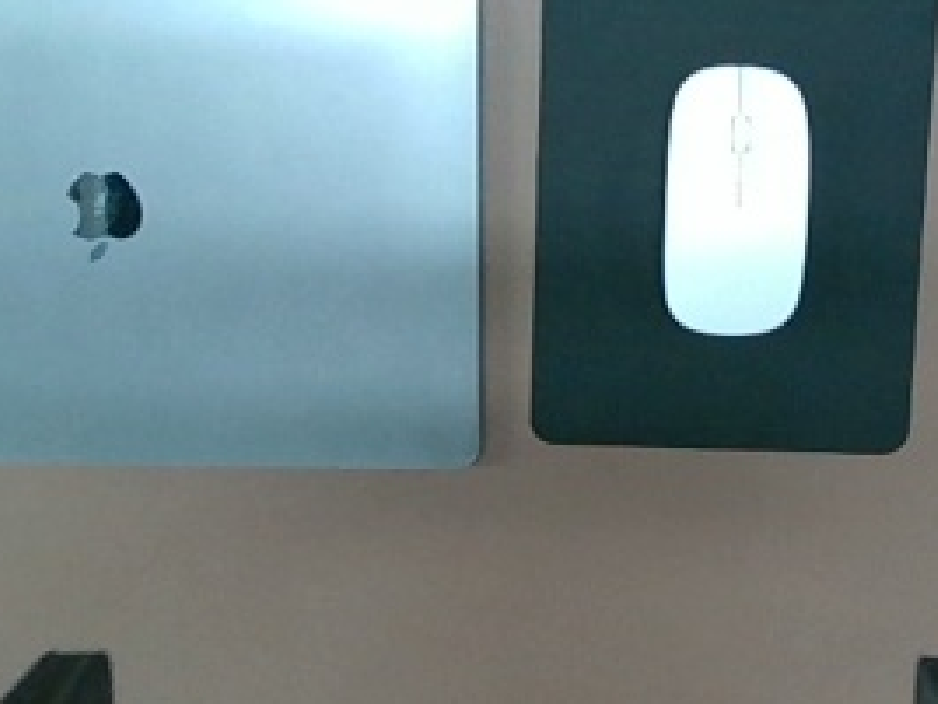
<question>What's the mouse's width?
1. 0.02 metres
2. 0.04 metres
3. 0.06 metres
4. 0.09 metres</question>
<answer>3</answer>
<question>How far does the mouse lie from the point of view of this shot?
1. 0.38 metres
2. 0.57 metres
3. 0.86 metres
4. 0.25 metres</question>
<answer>2</answer>
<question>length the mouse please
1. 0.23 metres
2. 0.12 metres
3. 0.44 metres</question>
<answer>2</answer>
